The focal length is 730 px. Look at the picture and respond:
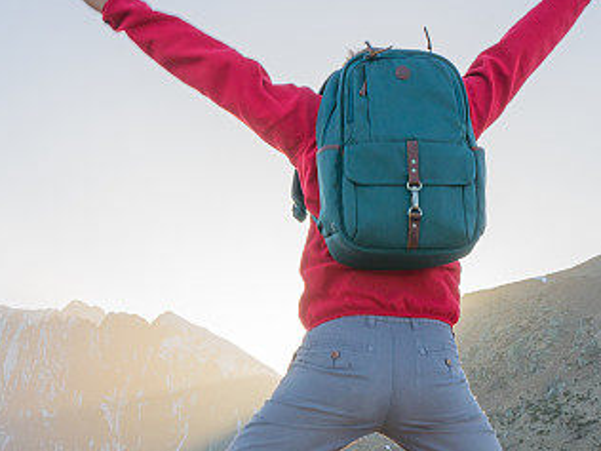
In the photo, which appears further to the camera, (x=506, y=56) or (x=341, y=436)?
(x=506, y=56)

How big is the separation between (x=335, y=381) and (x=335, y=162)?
744mm

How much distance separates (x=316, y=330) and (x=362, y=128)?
721 mm

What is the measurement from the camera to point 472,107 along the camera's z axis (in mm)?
2928

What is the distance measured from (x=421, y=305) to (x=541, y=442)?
53658 millimetres

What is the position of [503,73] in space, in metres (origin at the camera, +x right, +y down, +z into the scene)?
(0.81, -0.59, 3.03)

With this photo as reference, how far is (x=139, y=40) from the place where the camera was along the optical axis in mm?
3057

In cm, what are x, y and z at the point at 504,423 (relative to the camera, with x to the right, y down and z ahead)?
(1609, 1560, 5609)

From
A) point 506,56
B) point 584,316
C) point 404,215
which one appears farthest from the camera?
point 584,316

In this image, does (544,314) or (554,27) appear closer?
(554,27)

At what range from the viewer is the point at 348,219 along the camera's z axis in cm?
240

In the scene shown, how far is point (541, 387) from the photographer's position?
5985cm

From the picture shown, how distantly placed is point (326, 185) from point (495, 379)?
67.4m

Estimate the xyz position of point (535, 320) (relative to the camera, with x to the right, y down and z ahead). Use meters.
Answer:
(23.05, 9.47, 71.31)

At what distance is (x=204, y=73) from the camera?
287cm

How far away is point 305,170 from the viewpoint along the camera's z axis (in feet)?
8.91

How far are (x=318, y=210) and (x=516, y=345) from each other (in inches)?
2762

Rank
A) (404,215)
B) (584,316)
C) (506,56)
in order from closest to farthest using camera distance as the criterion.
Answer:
(404,215)
(506,56)
(584,316)

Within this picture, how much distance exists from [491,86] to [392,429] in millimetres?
1389

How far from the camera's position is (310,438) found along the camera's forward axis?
8.18ft

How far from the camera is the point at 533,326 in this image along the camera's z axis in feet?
231

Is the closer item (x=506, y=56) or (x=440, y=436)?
(x=440, y=436)

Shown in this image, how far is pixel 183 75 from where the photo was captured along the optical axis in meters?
2.94
